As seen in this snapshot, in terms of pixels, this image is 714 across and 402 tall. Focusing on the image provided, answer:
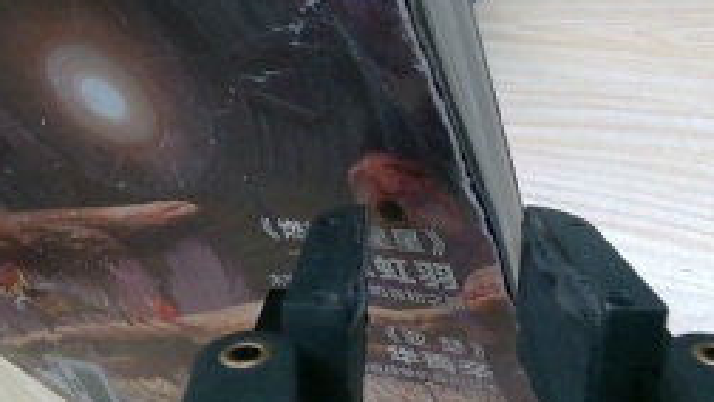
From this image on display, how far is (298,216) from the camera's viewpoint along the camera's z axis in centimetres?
10.4

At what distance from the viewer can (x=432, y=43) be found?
0.242ft

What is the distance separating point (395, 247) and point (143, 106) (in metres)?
0.04

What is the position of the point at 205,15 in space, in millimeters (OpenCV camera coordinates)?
(-20, -24, 82)

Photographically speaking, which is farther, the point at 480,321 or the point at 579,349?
the point at 480,321

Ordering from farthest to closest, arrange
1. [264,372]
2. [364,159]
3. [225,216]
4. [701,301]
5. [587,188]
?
[587,188], [701,301], [225,216], [364,159], [264,372]

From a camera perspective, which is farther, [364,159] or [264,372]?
[364,159]

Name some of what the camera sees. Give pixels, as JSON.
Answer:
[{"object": "book", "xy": [143, 131]}]

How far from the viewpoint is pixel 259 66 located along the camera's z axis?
0.278ft

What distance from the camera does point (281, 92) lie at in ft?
0.28

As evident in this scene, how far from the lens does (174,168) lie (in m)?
0.11

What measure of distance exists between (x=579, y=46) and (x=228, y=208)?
288 millimetres

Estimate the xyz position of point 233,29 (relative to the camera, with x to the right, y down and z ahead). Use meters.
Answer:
(-0.016, -0.022, 0.082)

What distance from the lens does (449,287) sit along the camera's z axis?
96 mm

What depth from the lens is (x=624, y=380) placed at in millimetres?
70

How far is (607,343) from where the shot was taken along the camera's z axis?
6.8cm

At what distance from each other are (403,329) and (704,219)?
0.17 meters

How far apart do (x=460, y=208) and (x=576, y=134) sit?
8.90 inches
